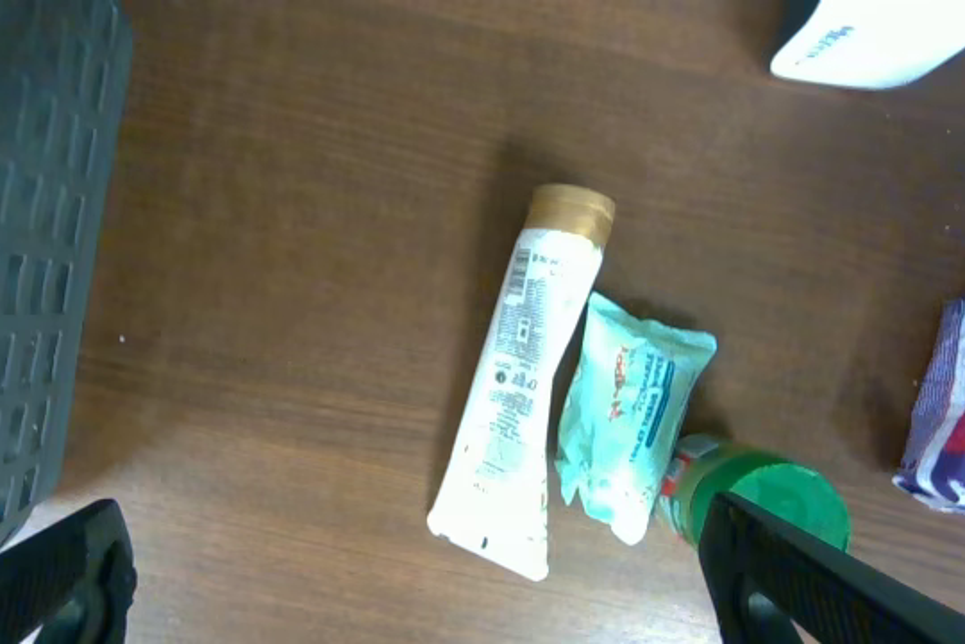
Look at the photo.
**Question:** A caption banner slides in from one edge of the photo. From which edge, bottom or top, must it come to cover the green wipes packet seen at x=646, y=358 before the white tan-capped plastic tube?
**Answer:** Top.

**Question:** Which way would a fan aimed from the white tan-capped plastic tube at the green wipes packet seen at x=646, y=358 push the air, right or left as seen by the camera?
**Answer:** Right.

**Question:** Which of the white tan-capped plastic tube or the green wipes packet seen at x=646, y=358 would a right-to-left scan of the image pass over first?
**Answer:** The green wipes packet.

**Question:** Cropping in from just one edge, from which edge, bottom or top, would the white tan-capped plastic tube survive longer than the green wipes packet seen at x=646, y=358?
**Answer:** Top.

